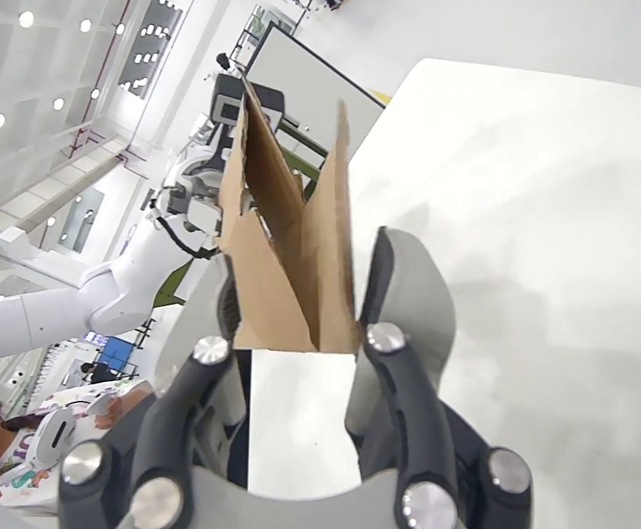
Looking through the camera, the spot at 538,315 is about 0.8 feet away.
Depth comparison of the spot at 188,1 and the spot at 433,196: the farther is the spot at 188,1.
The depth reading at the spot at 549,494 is 0.6 feet.
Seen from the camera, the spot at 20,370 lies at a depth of 14.5 feet.
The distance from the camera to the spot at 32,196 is 18.4 feet.
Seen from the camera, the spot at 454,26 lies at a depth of 6.1 feet.
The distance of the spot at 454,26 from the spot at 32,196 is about 21.8 feet.
